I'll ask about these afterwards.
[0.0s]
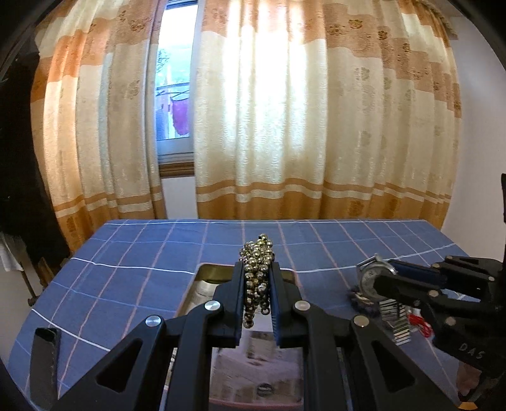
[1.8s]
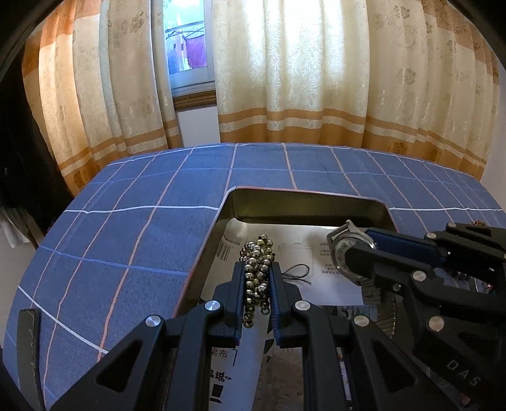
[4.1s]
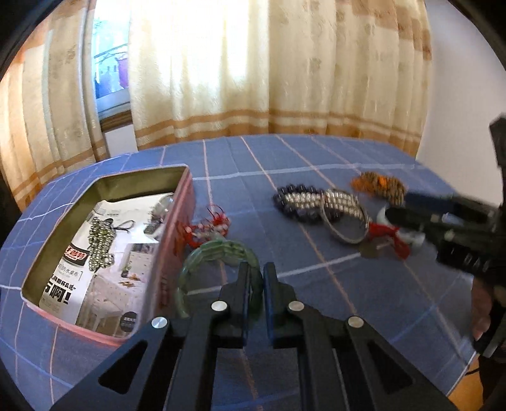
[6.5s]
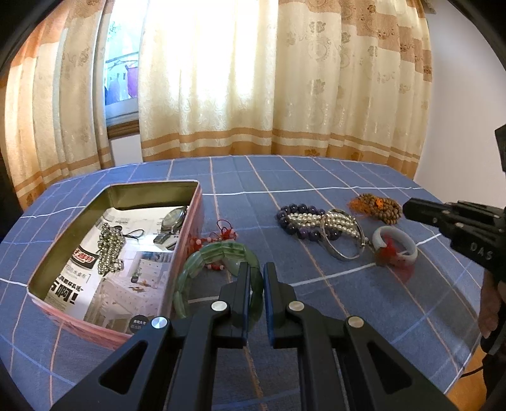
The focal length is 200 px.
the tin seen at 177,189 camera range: 24 cm
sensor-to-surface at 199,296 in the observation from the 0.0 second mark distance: 27 cm
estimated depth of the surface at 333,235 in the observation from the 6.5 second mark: 22 cm
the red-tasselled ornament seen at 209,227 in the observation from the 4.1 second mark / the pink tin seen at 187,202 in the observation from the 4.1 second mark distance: 3 cm
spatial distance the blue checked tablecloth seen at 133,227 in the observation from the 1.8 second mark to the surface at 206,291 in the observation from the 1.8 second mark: 14 cm
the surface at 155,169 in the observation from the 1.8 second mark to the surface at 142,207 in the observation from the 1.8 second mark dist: 11 cm
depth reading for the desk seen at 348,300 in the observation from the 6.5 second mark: 15 cm
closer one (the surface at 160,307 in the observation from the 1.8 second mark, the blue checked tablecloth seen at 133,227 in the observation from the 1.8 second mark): the surface at 160,307 in the observation from the 1.8 second mark
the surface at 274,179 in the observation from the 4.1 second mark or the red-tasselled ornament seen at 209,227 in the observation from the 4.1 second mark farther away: the surface at 274,179 in the observation from the 4.1 second mark
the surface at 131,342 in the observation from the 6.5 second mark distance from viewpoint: 5 cm
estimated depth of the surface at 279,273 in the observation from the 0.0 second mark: 10 cm
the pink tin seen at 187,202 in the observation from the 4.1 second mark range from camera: 19 cm
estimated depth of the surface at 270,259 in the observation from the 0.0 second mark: 12 cm
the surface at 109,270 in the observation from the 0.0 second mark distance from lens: 30 cm
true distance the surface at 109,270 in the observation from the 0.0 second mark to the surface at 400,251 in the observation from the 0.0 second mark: 67 cm
